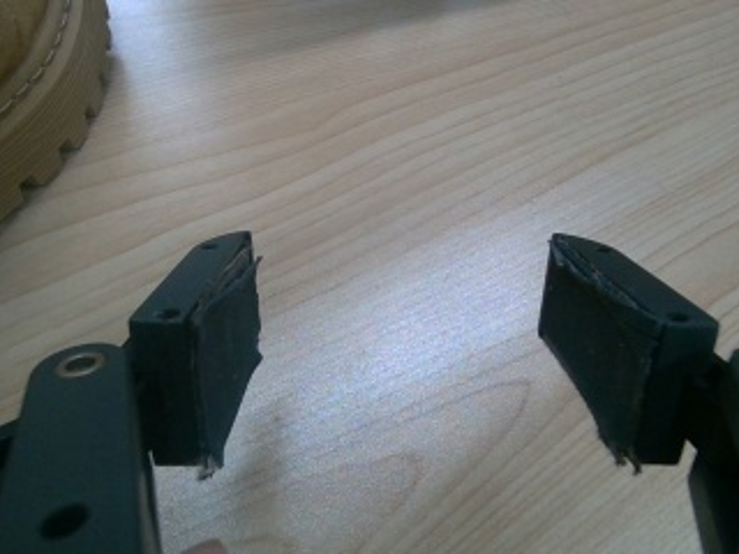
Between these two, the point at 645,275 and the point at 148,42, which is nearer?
the point at 645,275

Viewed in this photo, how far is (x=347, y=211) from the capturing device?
0.570 feet

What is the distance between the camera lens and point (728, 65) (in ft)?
0.830

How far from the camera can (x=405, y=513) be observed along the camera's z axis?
0.122 m

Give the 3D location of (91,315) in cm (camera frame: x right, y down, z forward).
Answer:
(-8.0, 1.1, 14.2)

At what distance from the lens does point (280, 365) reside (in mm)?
140

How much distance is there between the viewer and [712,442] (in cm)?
7.0

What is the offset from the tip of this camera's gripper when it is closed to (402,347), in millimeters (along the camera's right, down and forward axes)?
(5, 25, 39)

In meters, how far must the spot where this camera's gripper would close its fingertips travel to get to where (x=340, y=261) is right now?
0.055

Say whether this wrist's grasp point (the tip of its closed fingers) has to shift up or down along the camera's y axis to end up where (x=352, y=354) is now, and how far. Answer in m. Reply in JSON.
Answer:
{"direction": "down", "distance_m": 0.027}

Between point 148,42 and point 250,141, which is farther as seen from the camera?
point 148,42

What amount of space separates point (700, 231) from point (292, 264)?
15.0 centimetres

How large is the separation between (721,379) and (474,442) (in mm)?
73

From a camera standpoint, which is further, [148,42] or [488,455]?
[148,42]

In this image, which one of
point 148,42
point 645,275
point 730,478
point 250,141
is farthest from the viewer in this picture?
point 148,42

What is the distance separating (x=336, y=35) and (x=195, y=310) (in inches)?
7.74

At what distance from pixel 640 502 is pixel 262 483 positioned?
97 mm

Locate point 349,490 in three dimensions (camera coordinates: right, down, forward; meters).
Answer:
(-0.005, 0.053, 0.123)

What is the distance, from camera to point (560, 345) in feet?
0.333

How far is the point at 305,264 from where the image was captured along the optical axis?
6.29 inches

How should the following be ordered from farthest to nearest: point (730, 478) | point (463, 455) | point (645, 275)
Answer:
point (463, 455) > point (645, 275) > point (730, 478)

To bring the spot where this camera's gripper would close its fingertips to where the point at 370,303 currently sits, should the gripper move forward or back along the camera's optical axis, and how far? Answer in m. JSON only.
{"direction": "forward", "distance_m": 0.046}

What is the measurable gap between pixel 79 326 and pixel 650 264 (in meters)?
0.183

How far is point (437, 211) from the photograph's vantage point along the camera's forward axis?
17.8 centimetres

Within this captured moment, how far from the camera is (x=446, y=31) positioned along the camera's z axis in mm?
244

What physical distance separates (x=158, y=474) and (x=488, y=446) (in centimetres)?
8.4

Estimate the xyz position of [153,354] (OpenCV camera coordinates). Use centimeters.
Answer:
(-3.2, 1.1, 7.4)
